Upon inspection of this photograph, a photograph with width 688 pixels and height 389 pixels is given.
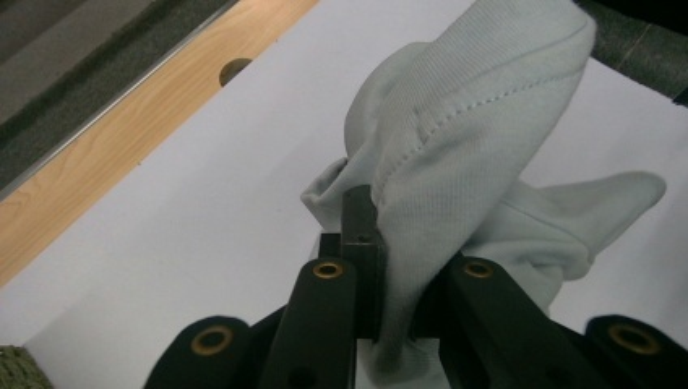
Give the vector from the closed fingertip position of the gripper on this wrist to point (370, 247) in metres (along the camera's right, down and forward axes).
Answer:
(-0.003, 0.005, -0.030)

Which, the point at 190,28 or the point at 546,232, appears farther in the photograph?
the point at 190,28

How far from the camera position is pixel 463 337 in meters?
0.068

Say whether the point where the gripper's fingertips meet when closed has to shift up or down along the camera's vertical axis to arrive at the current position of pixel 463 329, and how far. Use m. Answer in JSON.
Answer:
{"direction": "down", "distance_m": 0.019}

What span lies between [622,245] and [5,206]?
1.981 ft

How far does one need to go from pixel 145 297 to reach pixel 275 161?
0.559ft

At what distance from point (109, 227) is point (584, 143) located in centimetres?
46.4

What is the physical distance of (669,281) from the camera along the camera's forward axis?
11.53 inches

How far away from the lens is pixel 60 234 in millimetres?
336

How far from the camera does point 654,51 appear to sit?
1.110 m

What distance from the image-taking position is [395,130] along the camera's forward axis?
0.091 meters

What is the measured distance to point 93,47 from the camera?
1173 millimetres

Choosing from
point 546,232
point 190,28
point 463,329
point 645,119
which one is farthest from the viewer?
point 190,28

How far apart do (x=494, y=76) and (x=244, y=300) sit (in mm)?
288

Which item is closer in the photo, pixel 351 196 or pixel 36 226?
pixel 351 196

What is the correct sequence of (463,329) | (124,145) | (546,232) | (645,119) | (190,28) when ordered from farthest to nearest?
(190,28) > (124,145) > (645,119) > (546,232) > (463,329)

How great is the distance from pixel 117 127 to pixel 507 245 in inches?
16.93

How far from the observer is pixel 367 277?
3.31 inches

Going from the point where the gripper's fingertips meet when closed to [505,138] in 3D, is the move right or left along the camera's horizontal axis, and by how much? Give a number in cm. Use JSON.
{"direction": "right", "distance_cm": 2.4}

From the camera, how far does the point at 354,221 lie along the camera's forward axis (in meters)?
0.092

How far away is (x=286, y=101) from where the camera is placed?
370mm

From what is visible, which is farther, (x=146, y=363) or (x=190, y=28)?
(x=190, y=28)

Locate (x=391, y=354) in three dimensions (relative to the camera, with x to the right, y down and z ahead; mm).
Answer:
(12, 40, 88)

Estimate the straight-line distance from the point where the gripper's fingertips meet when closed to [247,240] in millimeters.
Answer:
236

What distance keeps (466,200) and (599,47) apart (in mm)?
1408

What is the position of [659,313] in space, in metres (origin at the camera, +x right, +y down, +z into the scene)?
(0.257, 0.097, 0.285)

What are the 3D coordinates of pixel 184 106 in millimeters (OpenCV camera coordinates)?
(-182, -101, 400)
